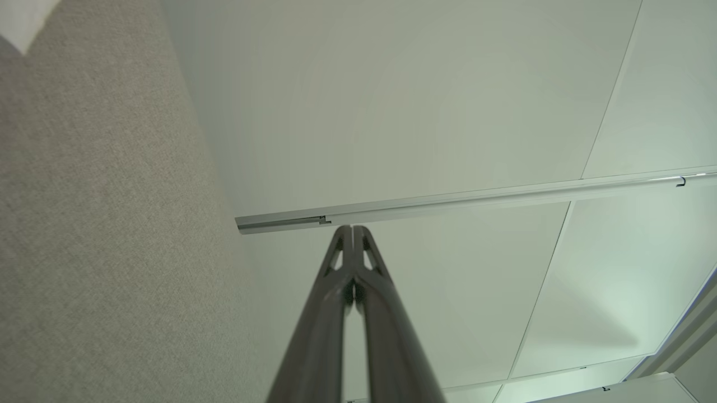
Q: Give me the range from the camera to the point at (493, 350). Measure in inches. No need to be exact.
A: The point at (493, 350) appears at a camera distance of 44 in.
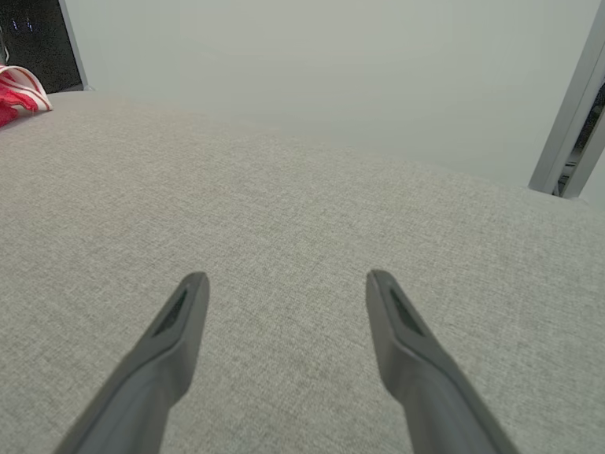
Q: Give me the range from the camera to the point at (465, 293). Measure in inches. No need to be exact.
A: The point at (465, 293) appears at a camera distance of 7 in.
